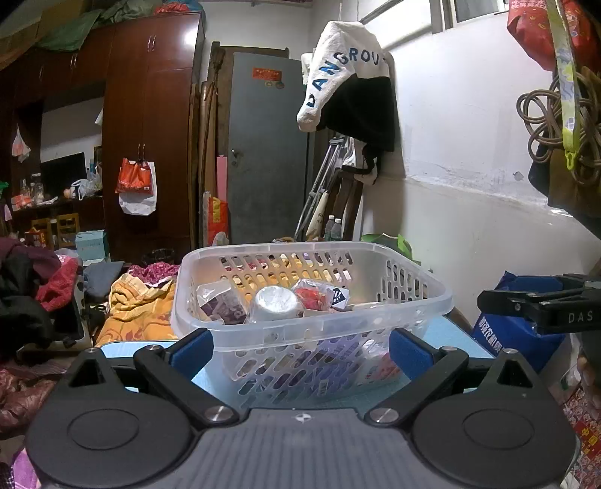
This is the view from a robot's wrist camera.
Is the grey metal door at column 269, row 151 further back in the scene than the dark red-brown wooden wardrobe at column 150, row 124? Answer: Yes.
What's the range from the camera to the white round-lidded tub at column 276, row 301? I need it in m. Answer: Roughly 0.250 meters.
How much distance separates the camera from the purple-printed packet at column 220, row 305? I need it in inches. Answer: Roughly 11.4 inches.
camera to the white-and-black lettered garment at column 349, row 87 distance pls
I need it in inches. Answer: Roughly 39.9 inches.
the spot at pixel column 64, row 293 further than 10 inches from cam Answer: Yes.
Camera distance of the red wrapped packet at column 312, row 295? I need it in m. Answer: Roughly 0.291 meters.
